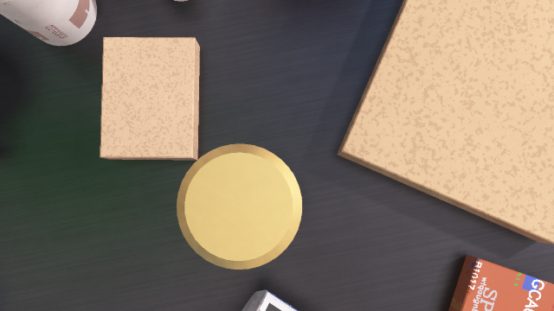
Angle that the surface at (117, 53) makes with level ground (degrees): 0°
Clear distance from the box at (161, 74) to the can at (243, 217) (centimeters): 1.8 centimeters
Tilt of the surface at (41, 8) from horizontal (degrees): 90°
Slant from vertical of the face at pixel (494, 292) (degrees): 90°
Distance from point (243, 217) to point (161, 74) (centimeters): 14.9 centimeters
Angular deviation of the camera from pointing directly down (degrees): 4°
